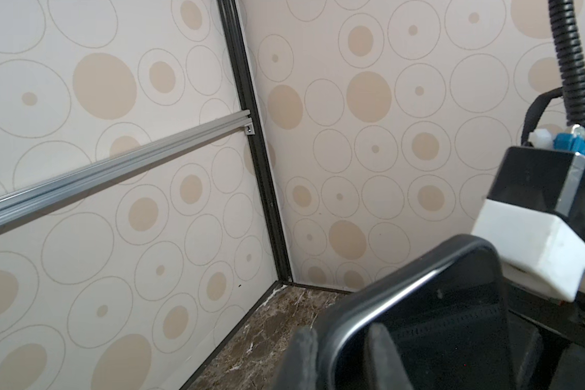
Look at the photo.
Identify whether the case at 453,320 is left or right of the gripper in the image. Confirmed: right.
